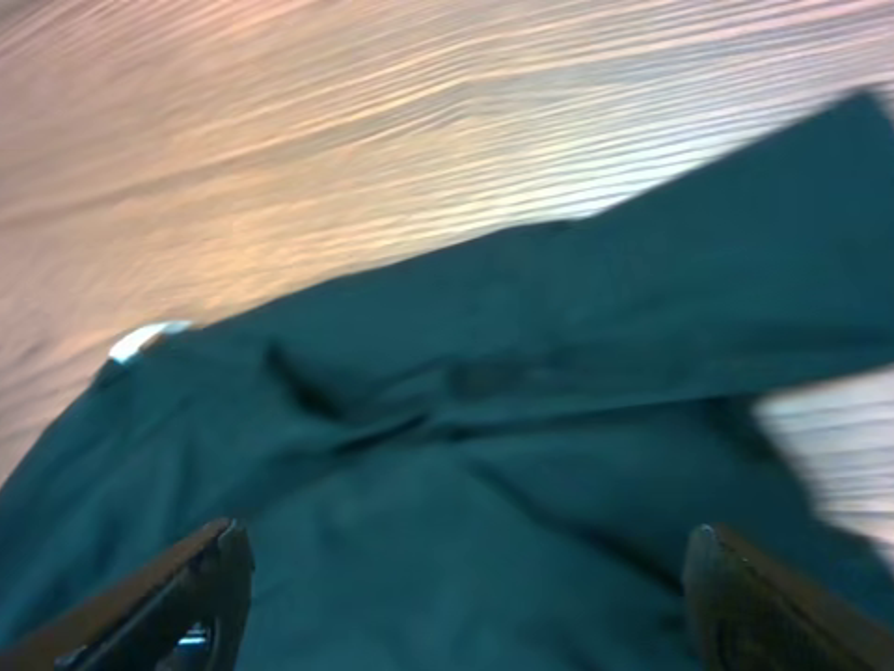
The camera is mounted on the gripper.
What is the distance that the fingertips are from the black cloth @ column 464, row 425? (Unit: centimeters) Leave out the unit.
20

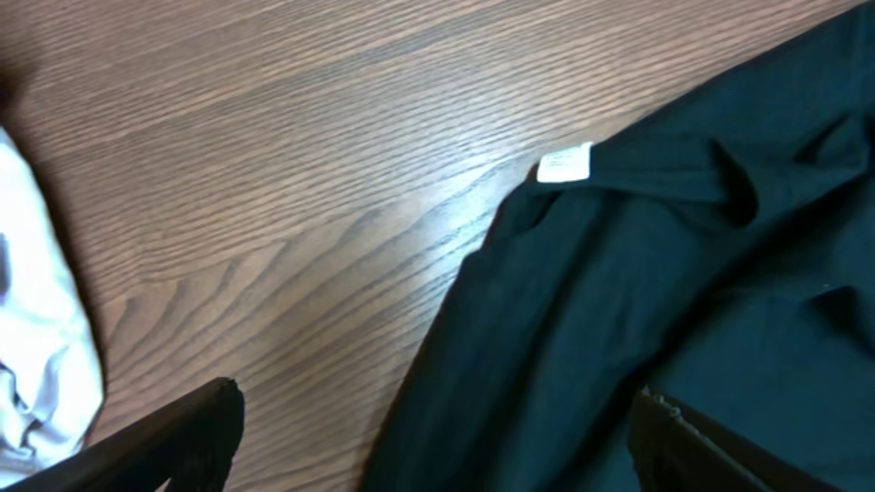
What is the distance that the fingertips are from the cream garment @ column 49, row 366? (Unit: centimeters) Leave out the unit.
23

